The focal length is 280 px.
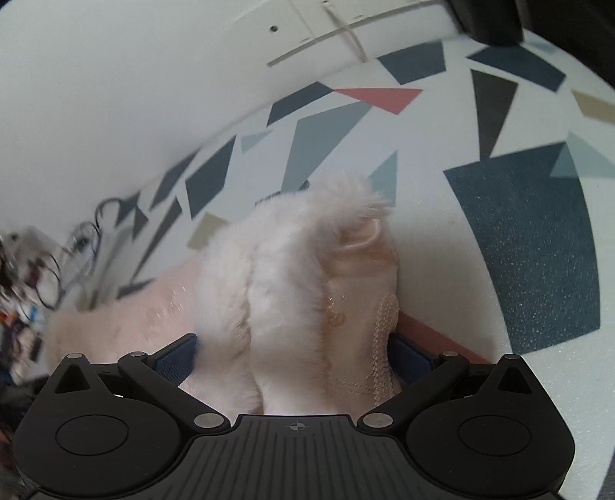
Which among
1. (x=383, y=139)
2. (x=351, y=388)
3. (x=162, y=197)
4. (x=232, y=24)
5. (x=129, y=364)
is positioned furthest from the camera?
(x=162, y=197)

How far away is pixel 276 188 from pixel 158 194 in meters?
0.319

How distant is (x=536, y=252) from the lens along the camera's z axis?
0.132m

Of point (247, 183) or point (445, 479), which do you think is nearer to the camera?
point (445, 479)

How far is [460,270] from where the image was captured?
0.160 meters

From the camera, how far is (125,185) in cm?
58.9

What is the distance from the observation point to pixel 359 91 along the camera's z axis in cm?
30.5

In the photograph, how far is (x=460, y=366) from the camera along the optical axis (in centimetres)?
7.9

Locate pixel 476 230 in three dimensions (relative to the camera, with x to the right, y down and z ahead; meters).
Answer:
(0.123, -0.027, 0.163)

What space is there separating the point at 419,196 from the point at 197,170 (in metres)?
0.366

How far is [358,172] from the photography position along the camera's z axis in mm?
245

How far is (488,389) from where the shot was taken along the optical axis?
0.203 ft

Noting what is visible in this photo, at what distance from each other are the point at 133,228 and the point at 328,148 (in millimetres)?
408

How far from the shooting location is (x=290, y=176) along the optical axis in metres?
0.296

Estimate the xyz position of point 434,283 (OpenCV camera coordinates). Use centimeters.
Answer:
(9.1, 0.7, 16.8)

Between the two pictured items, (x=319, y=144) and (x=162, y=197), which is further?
(x=162, y=197)

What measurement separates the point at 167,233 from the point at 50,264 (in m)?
0.687
